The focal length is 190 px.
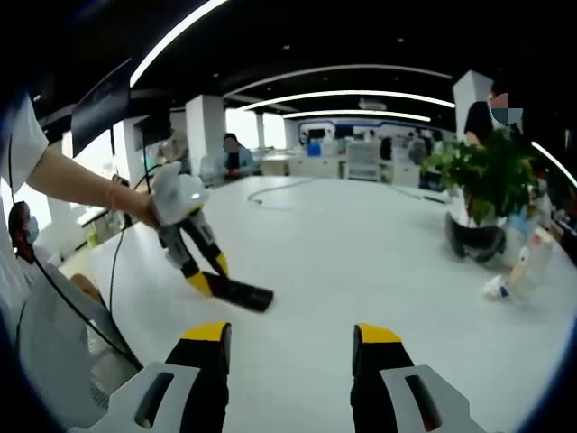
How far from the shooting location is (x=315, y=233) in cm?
46.8

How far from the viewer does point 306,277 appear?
319 mm

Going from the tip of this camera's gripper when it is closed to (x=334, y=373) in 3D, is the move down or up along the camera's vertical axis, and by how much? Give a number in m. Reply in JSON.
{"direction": "down", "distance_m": 0.097}

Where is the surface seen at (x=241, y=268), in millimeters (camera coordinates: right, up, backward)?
(-94, -68, -351)

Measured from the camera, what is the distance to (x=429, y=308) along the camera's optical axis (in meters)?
0.216

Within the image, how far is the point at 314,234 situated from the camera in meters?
0.457

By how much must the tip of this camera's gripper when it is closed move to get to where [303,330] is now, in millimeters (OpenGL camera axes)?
(5, -70, -94)

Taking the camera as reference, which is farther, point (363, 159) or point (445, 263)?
point (363, 159)

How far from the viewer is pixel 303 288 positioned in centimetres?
29.5

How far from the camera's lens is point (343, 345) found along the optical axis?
19.5cm

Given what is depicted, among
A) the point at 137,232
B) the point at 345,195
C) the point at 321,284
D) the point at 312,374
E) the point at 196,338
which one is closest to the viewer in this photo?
the point at 196,338

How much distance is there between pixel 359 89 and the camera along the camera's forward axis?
3532mm

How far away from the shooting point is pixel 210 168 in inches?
115.18

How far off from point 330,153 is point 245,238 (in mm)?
3095

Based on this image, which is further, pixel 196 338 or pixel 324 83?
pixel 324 83

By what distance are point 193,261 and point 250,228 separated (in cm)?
25.8

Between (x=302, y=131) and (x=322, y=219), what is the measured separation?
5.479 metres

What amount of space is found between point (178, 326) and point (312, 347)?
0.190 m

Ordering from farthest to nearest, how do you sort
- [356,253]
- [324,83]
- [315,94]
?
[315,94], [324,83], [356,253]

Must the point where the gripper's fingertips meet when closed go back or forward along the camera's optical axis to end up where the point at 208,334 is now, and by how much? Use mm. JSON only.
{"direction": "back", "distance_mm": 43}

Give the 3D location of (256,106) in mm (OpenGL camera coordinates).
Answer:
(-1010, 3736, -4727)

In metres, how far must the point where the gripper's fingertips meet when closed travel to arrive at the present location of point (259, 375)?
0.117

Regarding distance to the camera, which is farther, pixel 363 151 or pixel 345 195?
pixel 363 151

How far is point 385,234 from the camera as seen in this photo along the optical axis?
1.436 feet

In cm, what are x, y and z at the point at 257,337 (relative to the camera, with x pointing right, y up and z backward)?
(-4.2, -13.3, -21.3)

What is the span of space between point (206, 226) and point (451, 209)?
867 millimetres

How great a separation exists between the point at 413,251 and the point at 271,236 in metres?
0.335
